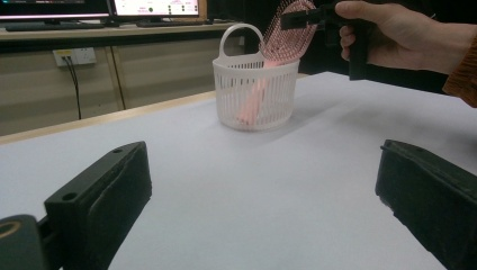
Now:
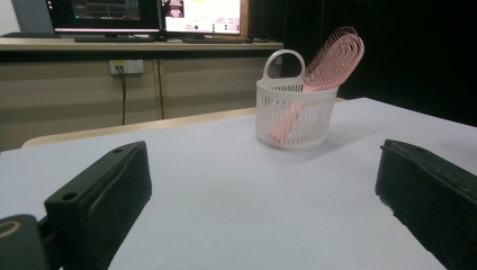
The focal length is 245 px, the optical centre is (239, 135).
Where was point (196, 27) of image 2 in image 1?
[150, 9]
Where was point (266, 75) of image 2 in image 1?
[222, 53]
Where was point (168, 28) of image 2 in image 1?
[119, 12]
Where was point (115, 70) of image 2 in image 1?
[62, 61]
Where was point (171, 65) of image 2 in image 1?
[127, 53]
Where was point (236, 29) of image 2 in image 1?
[195, 10]
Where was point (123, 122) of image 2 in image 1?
[79, 117]
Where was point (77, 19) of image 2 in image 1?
[5, 4]
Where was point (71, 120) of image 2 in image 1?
[17, 122]
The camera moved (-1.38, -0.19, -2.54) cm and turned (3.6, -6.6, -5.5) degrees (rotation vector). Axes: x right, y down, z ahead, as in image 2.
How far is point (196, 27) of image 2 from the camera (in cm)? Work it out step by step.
Same point in image 1: (150, 9)
Lens distortion: small
Without the rotation = (150, 9) rotated by (-3.6, 6.6, 5.5) degrees = (194, 25)
Parallax in x = 194 - 196 = -2 px, too small to triangulate
Estimated depth ≈ 175.3 cm
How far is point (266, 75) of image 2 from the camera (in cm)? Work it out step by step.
Same point in image 1: (222, 53)
Lens distortion: small
Without the rotation = (222, 53) rotated by (-3.6, 6.6, 5.5) degrees = (257, 70)
Parallax in x = 257 - 266 = -9 px, too small to triangulate
Estimated depth ≈ 39.6 cm
